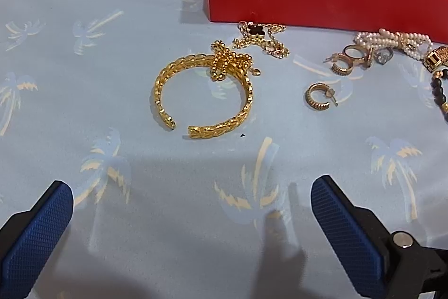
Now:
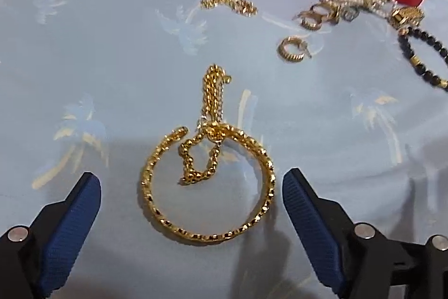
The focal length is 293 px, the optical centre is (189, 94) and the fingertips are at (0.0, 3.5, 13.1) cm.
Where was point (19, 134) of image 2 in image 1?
[49, 161]
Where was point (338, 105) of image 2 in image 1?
[359, 157]
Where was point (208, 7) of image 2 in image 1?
[239, 47]
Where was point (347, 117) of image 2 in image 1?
[366, 171]
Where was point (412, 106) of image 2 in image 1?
[436, 159]
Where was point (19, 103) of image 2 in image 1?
[51, 132]
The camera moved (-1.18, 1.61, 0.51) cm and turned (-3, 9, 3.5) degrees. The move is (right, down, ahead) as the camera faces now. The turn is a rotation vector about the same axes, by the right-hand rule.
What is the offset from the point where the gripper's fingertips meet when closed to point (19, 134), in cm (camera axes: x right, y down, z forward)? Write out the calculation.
In image 1: (49, 161)
Lens distortion: too large to triangulate
Estimated depth ≈ 14.1 cm
Right of the camera ≈ -9.4 cm
Down from the camera ≈ 2.2 cm
From the fingertips = (right, down, depth) - fingertips = (-9.4, 2.2, 14.1) - (0.0, 3.5, 13.1) = (-9.4, -1.3, 1.0) cm
Would the fingertips close on that exact spot? no
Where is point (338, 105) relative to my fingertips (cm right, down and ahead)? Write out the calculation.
In image 1: (359, 157)
Lens distortion: too large to triangulate
Estimated depth ≈ 15.3 cm
Right of the camera ≈ 8.6 cm
Down from the camera ≈ 0.6 cm
From the fingertips = (right, down, depth) - fingertips = (8.6, 0.6, 15.3) - (0.0, 3.5, 13.1) = (8.6, -2.9, 2.2) cm
Would the fingertips close on that exact spot? no
